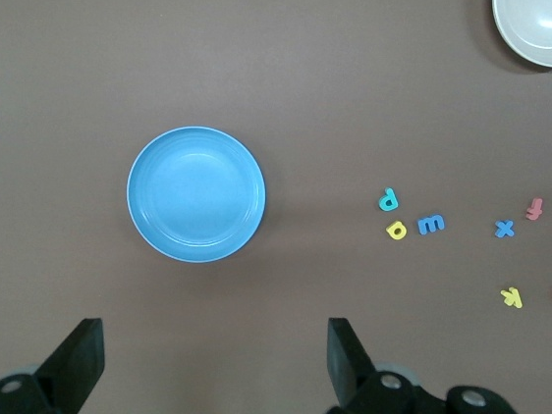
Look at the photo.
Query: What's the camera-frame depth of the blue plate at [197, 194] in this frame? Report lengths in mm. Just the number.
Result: 561
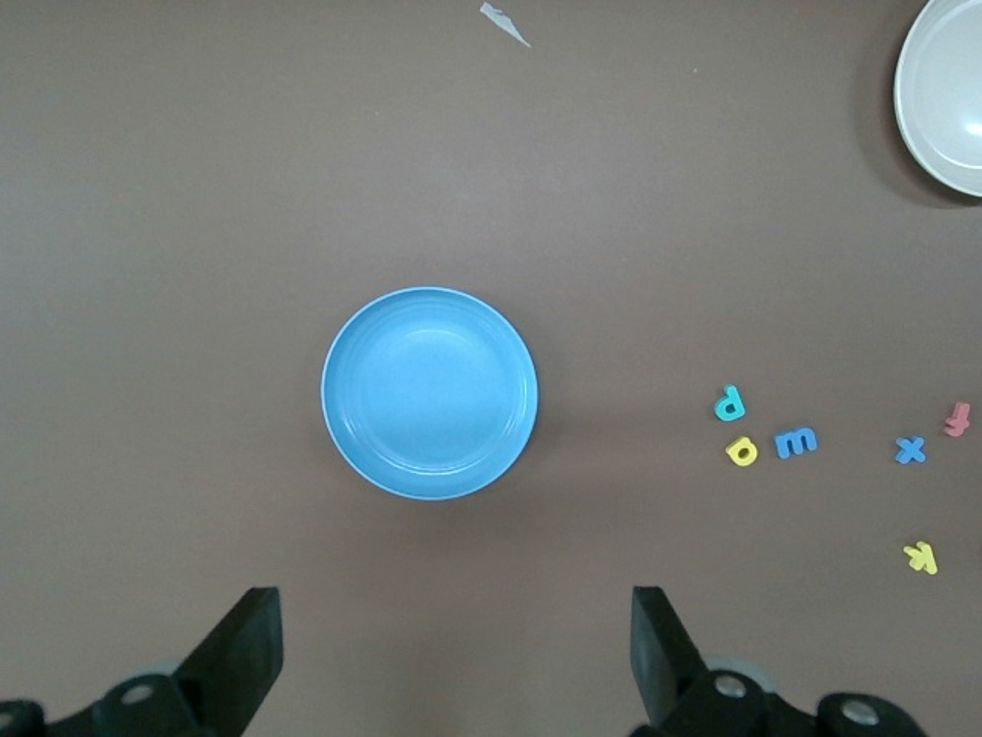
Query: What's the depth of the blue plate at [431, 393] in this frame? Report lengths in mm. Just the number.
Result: 561
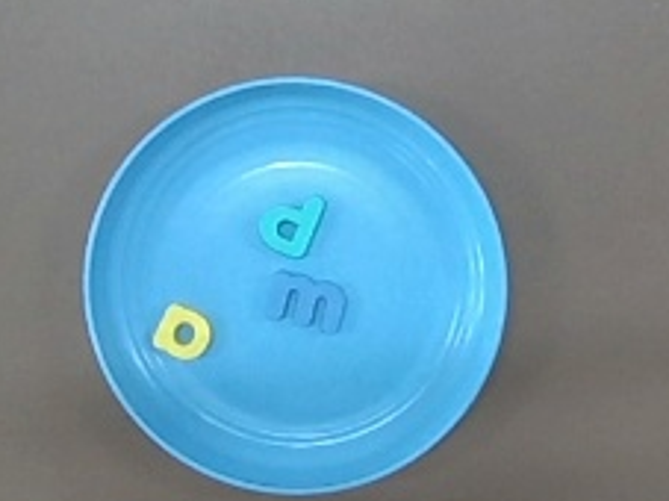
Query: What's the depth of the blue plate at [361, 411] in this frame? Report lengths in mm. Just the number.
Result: 560
